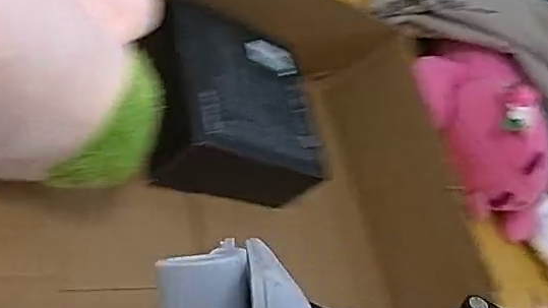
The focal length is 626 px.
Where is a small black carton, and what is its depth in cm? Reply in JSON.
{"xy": [238, 115], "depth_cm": 32.6}
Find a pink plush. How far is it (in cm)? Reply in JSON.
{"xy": [497, 125], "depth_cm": 55.8}
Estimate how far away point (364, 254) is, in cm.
43.5
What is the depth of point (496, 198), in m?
0.584
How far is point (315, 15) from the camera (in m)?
0.411
